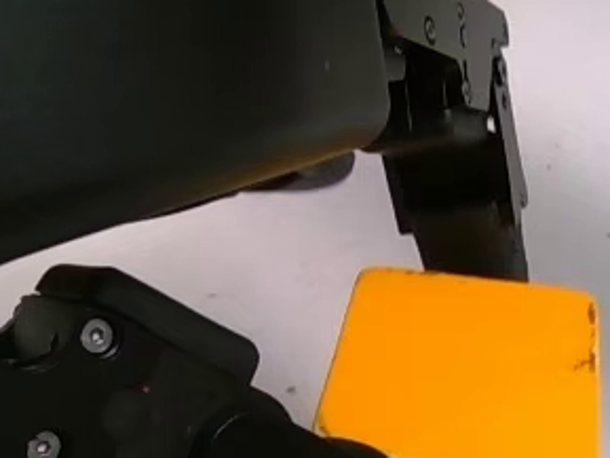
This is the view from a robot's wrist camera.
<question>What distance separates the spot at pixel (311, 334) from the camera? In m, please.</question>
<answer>Approximately 0.268m.</answer>
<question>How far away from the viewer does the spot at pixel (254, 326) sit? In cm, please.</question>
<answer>Roughly 27.1cm from the viewpoint.</answer>
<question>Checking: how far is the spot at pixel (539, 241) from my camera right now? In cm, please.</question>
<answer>Roughly 29.7cm from the viewpoint.</answer>
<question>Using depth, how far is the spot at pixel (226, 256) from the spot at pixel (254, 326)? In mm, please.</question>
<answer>Approximately 33mm.</answer>
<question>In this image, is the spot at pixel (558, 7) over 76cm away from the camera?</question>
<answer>Nope.</answer>
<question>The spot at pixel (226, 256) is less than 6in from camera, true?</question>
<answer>Nope.</answer>
